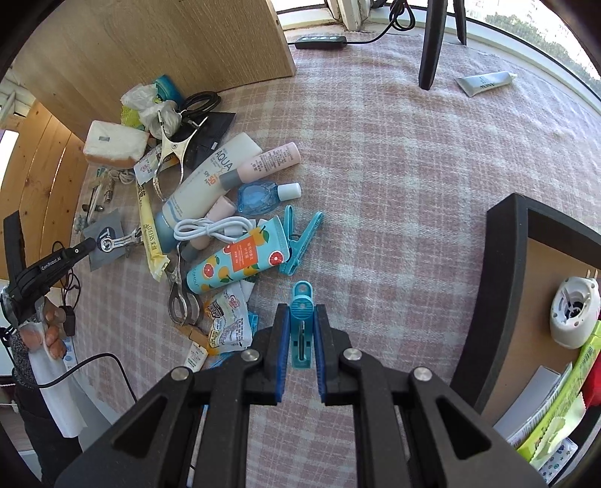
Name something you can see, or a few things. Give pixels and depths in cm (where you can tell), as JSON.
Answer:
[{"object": "black-rimmed box", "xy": [499, 285]}, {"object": "citrus-printed teal tube", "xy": [240, 259], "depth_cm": 17.6}, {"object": "small teal plastic clothes peg", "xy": [301, 323], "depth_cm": 11.4}, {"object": "white squeeze bottle marked aqua", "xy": [210, 180], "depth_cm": 19.4}]

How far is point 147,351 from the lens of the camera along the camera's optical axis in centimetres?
22.9

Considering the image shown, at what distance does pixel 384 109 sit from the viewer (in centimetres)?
18.2

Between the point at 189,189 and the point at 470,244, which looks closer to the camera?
the point at 470,244

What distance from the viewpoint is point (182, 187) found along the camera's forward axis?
200 millimetres

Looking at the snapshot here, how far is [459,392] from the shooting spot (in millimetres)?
119

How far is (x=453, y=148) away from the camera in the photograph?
0.160 m

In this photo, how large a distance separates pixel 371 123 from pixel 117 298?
39.2 cm

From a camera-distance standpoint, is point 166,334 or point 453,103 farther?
point 166,334

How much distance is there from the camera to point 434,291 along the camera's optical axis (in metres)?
0.155

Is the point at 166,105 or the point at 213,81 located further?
the point at 213,81

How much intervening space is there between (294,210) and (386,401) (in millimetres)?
164

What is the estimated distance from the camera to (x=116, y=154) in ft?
0.624

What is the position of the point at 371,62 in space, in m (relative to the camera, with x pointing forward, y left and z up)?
(0.191, -0.080, 0.216)

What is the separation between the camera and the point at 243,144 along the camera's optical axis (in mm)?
196

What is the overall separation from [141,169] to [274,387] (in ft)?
0.879

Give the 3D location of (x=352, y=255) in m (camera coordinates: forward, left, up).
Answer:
(0.175, -0.040, -0.004)

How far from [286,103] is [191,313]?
234 millimetres
